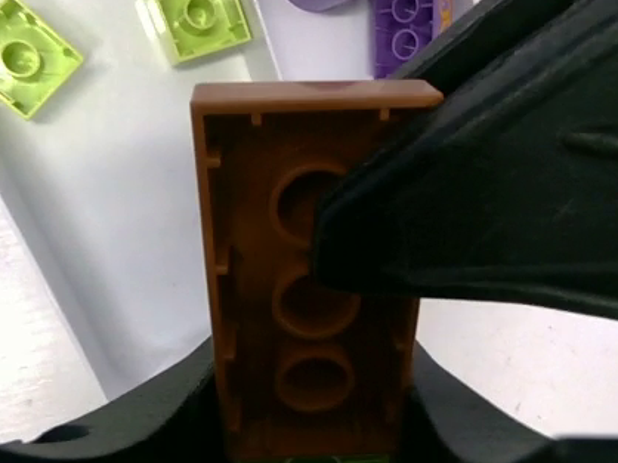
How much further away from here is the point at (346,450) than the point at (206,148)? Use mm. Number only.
23
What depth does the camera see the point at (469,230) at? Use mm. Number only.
74
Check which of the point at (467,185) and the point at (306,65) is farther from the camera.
point at (306,65)
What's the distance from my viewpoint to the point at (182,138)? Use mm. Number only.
258
